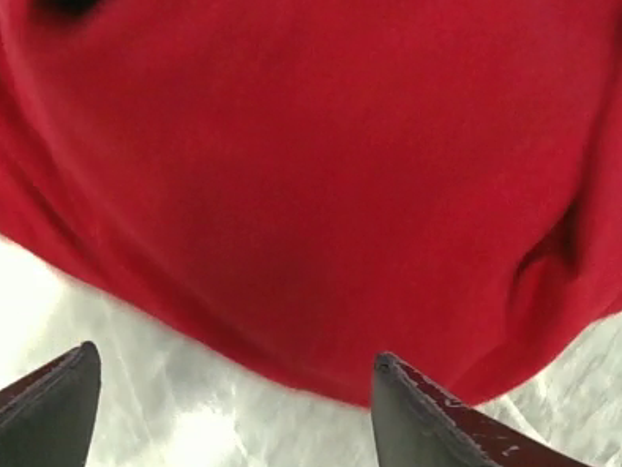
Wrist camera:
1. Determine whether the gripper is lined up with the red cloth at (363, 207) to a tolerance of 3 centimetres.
no
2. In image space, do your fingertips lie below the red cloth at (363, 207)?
Yes.
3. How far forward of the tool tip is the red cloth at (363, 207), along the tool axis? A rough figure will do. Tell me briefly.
To be level with the red cloth at (363, 207), the gripper must still advance 11 centimetres.
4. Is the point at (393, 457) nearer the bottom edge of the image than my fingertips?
Yes.
